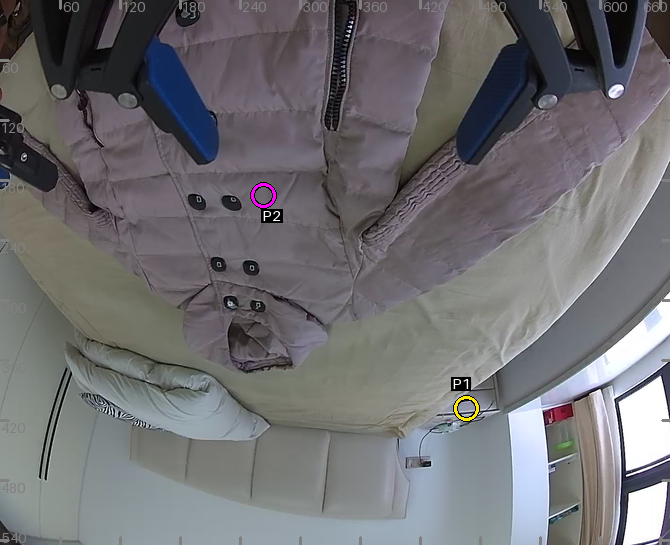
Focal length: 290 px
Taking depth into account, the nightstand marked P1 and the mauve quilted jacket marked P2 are 1727 millimeters apart.
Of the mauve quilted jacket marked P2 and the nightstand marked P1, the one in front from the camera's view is the mauve quilted jacket.
